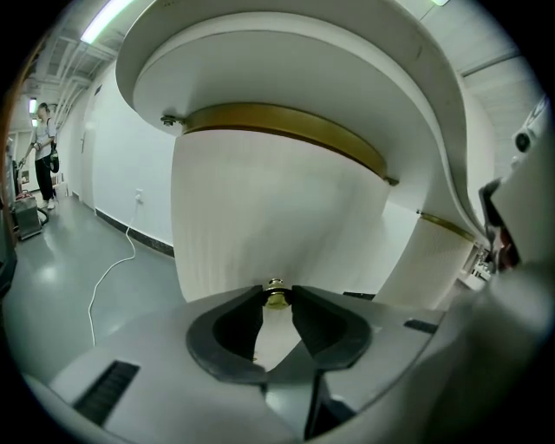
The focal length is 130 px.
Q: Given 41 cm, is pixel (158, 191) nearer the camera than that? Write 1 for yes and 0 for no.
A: 0
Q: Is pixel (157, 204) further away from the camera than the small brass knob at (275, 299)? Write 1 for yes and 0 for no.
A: 1
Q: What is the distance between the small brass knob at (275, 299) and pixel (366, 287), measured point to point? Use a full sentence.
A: The actual distance between the small brass knob at (275, 299) and pixel (366, 287) is close to 87.1 cm.
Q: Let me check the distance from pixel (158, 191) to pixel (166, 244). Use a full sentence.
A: The distance separating pixel (158, 191) and pixel (166, 244) is roughly 42.3 cm.
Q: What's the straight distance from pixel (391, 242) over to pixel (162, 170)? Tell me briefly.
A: Straight-line distance, pixel (391, 242) to pixel (162, 170): 139.2 cm.
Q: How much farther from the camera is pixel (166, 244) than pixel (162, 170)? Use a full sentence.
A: From the camera, pixel (166, 244) is more distant than pixel (162, 170) by 19.6 cm.
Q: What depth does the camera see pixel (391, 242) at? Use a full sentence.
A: From where the picture was taken, pixel (391, 242) is about 54.5 cm away.
